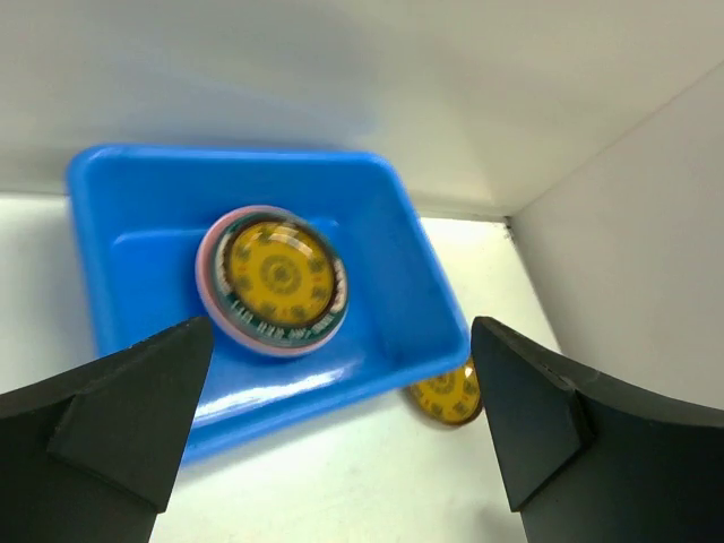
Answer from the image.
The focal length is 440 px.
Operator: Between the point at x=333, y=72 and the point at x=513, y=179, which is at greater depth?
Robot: the point at x=513, y=179
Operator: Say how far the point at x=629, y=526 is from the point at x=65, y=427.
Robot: approx. 93mm
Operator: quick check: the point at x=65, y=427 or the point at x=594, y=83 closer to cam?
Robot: the point at x=65, y=427
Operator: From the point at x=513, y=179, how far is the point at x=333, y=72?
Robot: approx. 446mm
